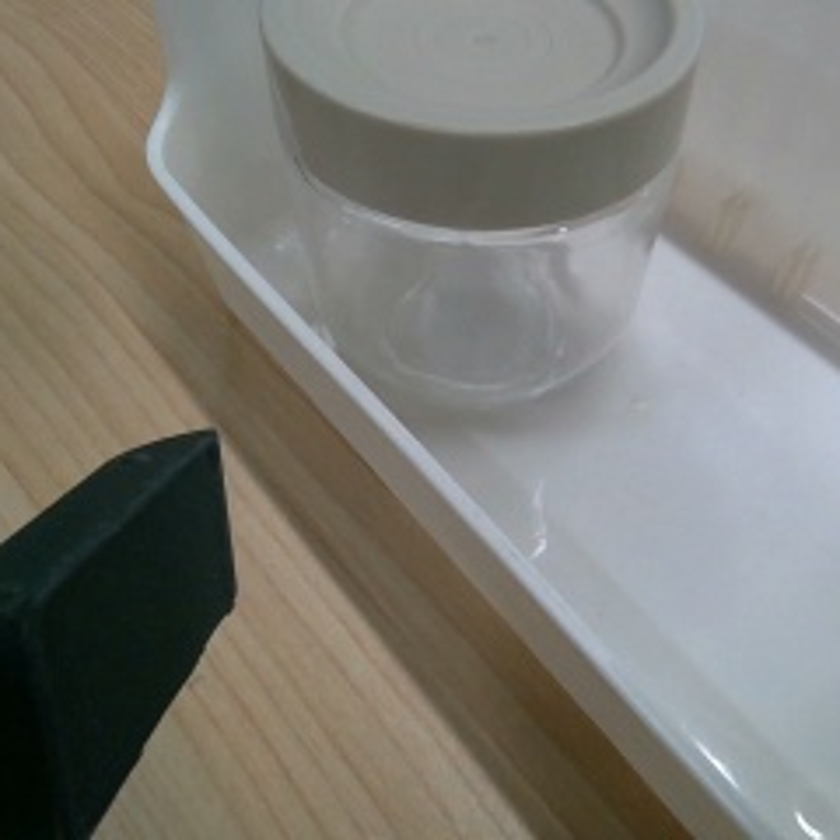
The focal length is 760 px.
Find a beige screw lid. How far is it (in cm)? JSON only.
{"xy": [484, 113], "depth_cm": 11.5}
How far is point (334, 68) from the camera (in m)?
0.122
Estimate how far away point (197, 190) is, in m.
0.188
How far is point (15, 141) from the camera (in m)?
0.248
